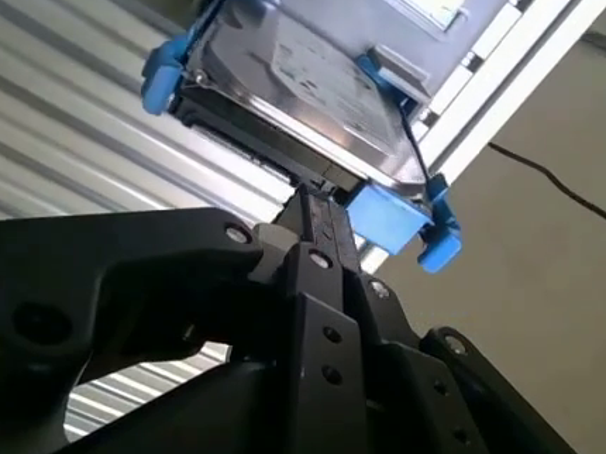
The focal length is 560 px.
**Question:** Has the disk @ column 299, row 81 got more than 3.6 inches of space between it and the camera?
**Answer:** Yes

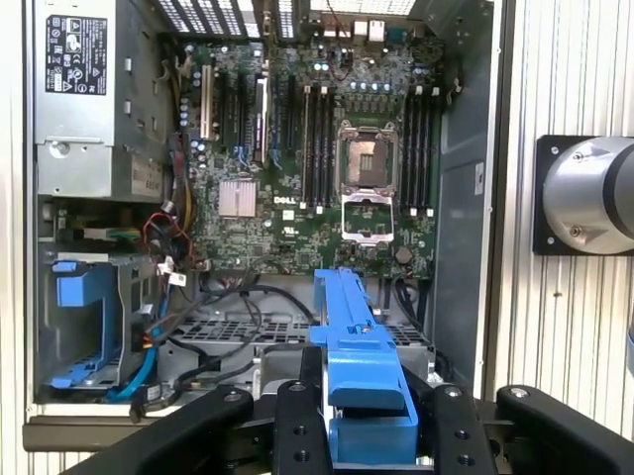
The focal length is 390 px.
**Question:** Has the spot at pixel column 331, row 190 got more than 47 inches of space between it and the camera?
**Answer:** No

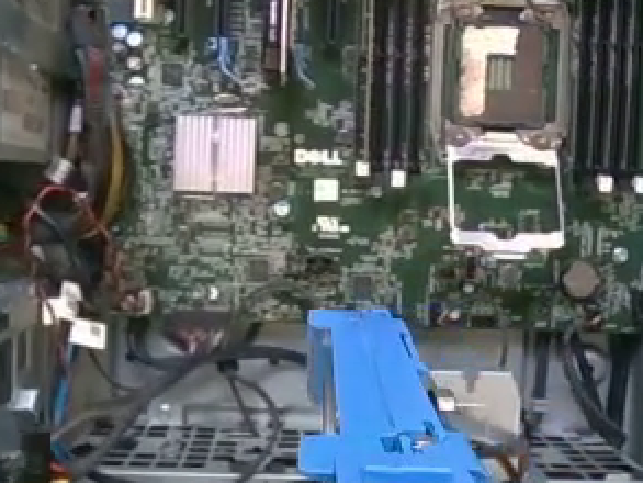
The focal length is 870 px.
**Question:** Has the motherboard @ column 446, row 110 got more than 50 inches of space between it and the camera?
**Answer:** No

